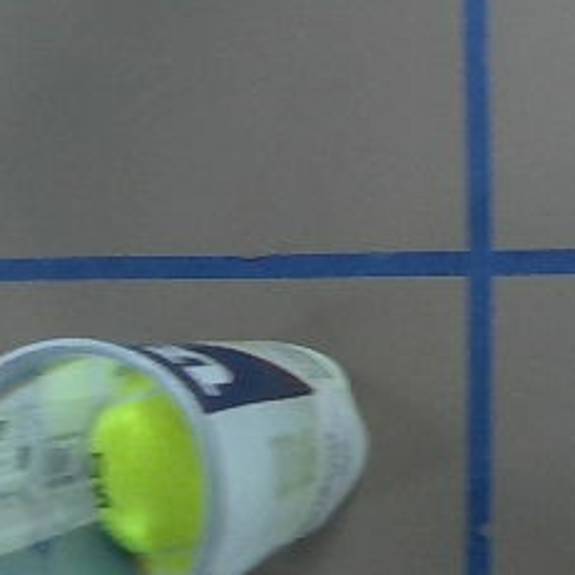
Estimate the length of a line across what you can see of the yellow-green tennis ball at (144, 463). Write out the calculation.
Real size ~ 4.6 cm
Edge pixels: (131, 395), (162, 552)
Size in the image = sqrt((162 - 131)**2 + (552 - 395)**2) = 160 px
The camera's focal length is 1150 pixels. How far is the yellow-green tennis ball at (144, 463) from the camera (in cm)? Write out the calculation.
Distance from the camera = focal length * real size / size in the image = 1150 * 4.6 / 160 = 33.1 cm
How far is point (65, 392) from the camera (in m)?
0.34
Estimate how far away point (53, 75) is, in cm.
52.2
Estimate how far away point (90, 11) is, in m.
0.52
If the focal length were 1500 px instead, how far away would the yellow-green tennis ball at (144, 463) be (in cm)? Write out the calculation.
Distance from the camera = focal length * real size / size in the image = 1500 * 4.6 / 160 = 43.1 cm
